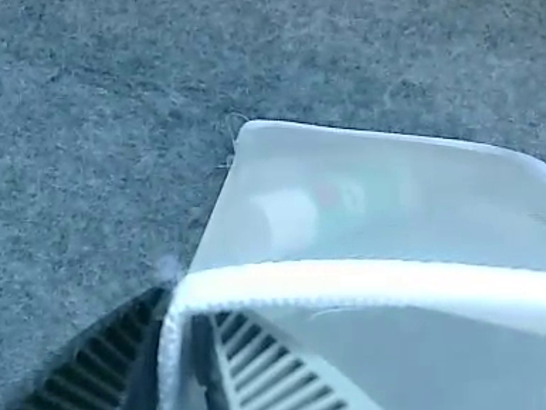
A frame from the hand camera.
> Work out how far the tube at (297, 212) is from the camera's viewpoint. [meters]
roughly 0.267 meters
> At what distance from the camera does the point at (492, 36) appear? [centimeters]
roughly 31.0 centimeters
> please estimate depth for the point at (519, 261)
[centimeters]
roughly 27.5 centimeters
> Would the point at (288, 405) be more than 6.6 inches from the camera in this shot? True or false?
false
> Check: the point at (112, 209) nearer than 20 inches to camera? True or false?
true
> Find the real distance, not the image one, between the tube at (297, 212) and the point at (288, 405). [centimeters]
roughly 17.1 centimeters
